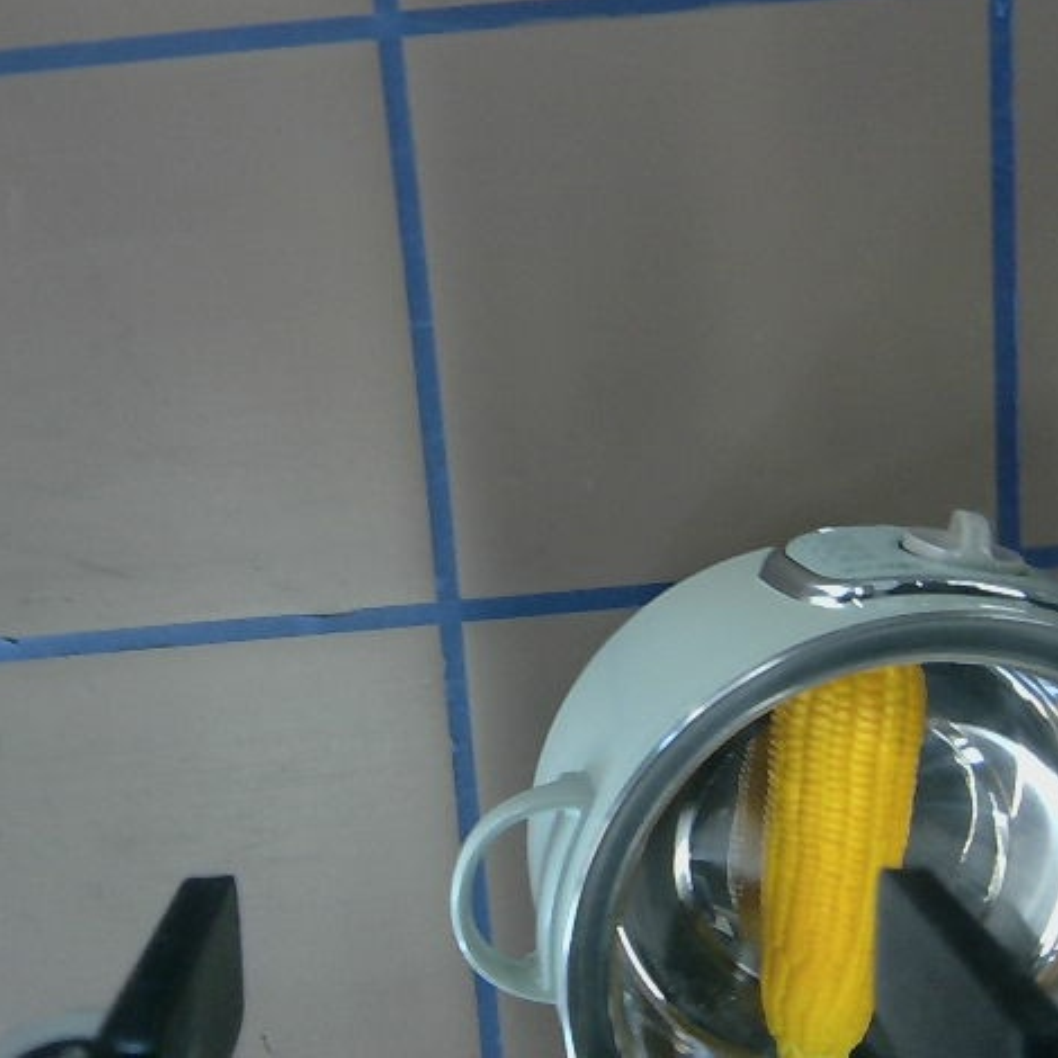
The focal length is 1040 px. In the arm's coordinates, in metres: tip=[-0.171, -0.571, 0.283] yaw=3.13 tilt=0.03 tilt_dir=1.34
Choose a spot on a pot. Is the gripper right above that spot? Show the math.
Pot: pixel (1050, 782)
Where the gripper would land: (502, 565)
Error right in the image ≈ 0.205 m
Error up in the image ≈ -0.075 m
Image right, in the arm's axes = (cos(yaw), sin(yaw)) = (cos(3.13), sin(3.13)) = (-1.000, 0.012)
Image up, in the arm's axes = (-sin(yaw), cos(yaw)) = (-0.012, -1.000)
Move = error right × image right + error up × image up = 0.205 × (-1.000, 0.012) + (-0.075) × (-0.012, -1.000) = (-0.204, 0.077) m
Goal = tip + move = (-0.171, -0.571) + (-0.204, 0.077) = (-0.375, -0.494) m
Length of the move = √((-0.204)² + 0.077²) = 0.218 m
Lined up (within 0.02 m)? 0.218 ≥ 0.02, so no
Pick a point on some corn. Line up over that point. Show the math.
Corn: pixel (845, 743)
Where the gripper would land: (502, 565)
Error right in the image ≈ 0.116 m
Error up in the image ≈ -0.047 m
Image right, in the arm's axes = (cos(yaw), sin(yaw)) = (cos(3.13), sin(3.13)) = (-1.000, 0.012)
Image up, in the arm's axes = (-sin(yaw), cos(yaw)) = (-0.012, -1.000)
Move = error right × image right + error up × image up = 0.116 × (-1.000, 0.012) + (-0.047) × (-0.012, -1.000) = (-0.115, 0.048) m
Goal = tip + move = (-0.171, -0.571) + (-0.115, 0.048) = (-0.286, -0.523) m
Length of the move = √((-0.115)² + 0.048²) = 0.125 m
Already lined up (within 0.02 m)? 0.125 ≥ 0.02, so no
